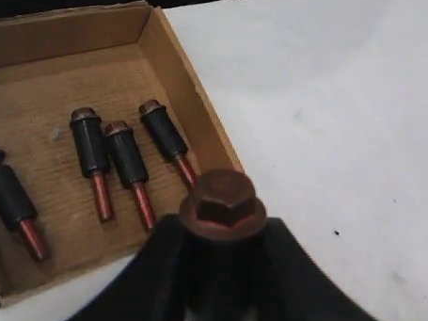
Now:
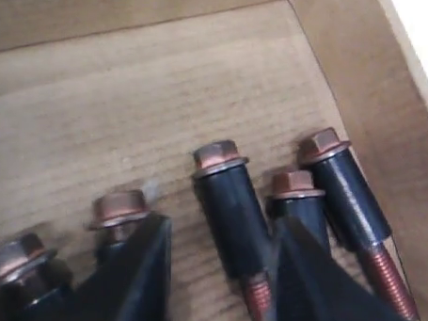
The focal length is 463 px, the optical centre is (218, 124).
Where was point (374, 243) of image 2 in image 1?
[174, 152]
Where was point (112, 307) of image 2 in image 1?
on the gripper
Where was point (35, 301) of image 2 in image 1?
out of view
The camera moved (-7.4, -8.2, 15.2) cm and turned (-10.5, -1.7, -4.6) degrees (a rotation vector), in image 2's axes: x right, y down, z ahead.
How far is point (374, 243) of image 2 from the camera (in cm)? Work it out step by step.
Match in image 1: (174, 152)
Lens distortion: small
Corrected for the turn = (174, 152) rotated by (10.5, 1.7, 4.6) degrees = (189, 64)
Disparity in x = 189 - 374 = -185 px
Pixels from centre = 189 - 218 = -29 px
Depth = (focal length · move right - pixels from centre · move ahead) / disparity = (463 · (-7.4) - (-29) · 15.2) / (-185) = (-3426.2 - (-440.8)) / (-185) = -2985.4 / (-185) = 16.1 cm
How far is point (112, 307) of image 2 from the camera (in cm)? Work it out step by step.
Match in image 1: it moves with the camera, so can't triangulate
Depth by eye ≈ 7.5 cm
